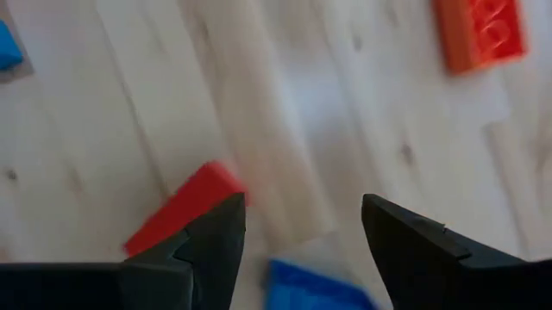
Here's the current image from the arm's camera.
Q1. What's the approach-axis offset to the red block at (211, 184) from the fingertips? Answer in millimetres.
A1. 26 millimetres

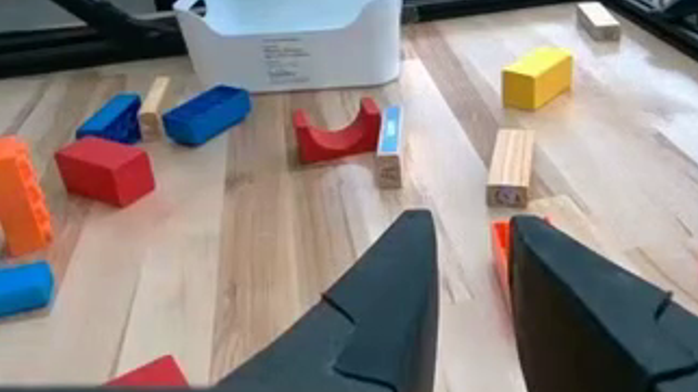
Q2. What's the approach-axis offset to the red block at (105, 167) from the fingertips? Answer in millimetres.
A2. 315 millimetres

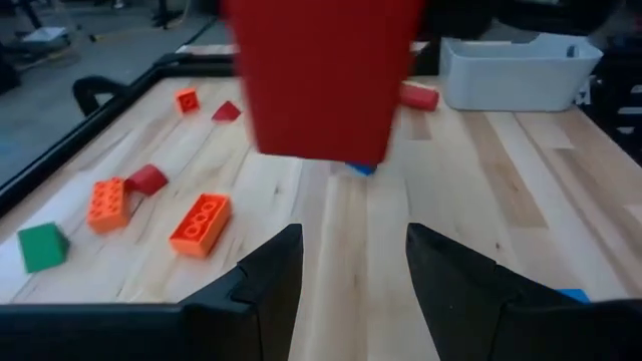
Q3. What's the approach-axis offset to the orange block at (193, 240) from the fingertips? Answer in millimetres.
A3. 165 millimetres

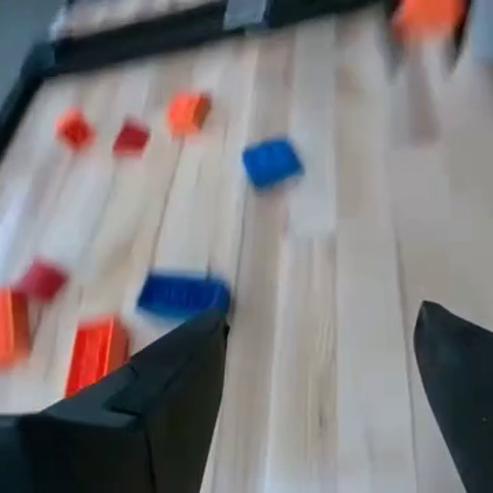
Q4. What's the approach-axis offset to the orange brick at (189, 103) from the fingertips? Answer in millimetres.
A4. 381 millimetres

